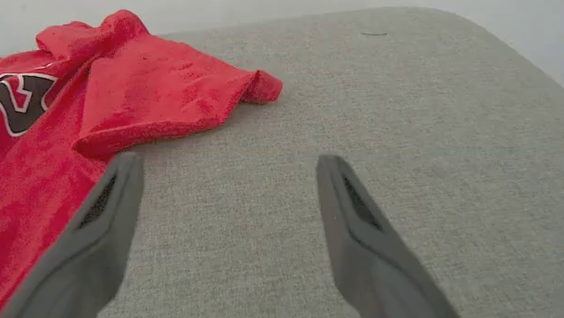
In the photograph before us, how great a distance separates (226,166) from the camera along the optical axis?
253mm

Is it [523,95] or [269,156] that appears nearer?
[269,156]

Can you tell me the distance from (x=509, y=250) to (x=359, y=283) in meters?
0.16

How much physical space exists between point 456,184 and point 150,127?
0.17 m

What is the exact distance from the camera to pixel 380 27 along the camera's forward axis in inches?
16.04

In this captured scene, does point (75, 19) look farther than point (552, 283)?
Yes

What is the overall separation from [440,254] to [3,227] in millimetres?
200

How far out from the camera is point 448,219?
232 millimetres

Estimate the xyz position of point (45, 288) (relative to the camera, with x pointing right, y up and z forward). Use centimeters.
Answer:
(-3.7, -2.1, 7.1)

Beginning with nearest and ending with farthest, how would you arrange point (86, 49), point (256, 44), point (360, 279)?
point (360, 279), point (86, 49), point (256, 44)

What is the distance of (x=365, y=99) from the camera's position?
1.016ft

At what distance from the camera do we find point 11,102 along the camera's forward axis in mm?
260

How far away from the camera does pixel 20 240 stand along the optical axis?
205 mm

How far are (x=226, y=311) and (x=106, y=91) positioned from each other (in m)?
0.17

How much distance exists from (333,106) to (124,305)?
6.90 inches

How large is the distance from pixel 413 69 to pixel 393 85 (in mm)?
32

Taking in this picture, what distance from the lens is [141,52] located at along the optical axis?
1.114 ft

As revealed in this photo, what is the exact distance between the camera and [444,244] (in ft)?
0.72

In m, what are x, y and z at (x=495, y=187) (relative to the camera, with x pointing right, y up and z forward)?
(0.108, -0.014, 0.251)

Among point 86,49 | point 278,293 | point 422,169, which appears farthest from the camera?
point 86,49

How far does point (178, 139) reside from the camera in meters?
0.27

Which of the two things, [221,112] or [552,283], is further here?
[221,112]

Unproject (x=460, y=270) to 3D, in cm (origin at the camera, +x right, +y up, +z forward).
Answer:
(7.6, -4.7, 21.2)
